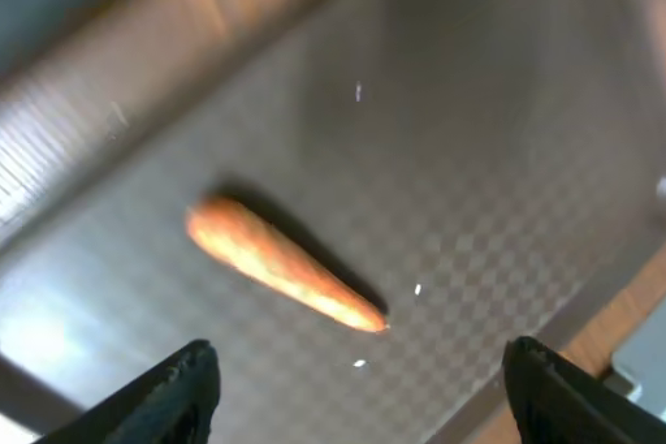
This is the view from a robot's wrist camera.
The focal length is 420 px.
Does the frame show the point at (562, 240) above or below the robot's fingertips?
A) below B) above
B
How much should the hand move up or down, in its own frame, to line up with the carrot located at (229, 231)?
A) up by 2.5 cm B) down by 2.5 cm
B
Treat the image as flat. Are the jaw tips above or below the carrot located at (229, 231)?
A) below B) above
A
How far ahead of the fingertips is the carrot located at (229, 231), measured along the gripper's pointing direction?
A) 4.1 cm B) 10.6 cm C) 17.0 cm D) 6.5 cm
B
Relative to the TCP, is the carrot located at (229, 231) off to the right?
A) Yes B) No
B
